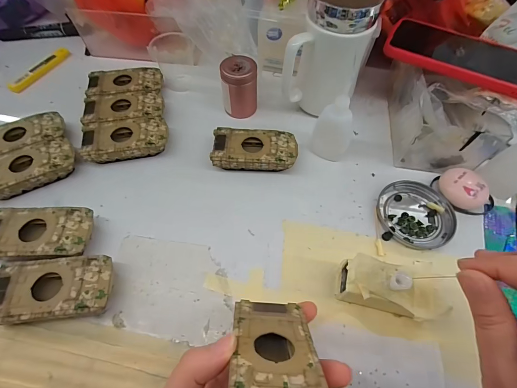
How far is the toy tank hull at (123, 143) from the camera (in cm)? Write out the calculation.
Opposite edges: (81, 145), (168, 134)
Actual span ~ 10.7 cm
Apparent span = sqrt((168 - 81)**2 + (145 - 134)**2) = 88 px
Focal length ~ 290 px
Depth = focal length * actual span / apparent span = 290 * 10.7 / 88 = 35.3 cm
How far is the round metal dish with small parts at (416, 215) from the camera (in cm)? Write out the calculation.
Opposite edges: (376, 215), (456, 215)
Actual span ~ 8.6 cm
Apparent span = 456 - 376 = 80 px
Depth = focal length * actual span / apparent span = 290 * 8.6 / 80 = 31.2 cm
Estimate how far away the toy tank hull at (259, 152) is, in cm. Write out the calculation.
Opposite edges: (212, 148), (298, 152)
Actual span ~ 10.2 cm
Apparent span = sqrt((298 - 212)**2 + (152 - 148)**2) = 86 px
Depth = focal length * actual span / apparent span = 290 * 10.2 / 86 = 34.4 cm
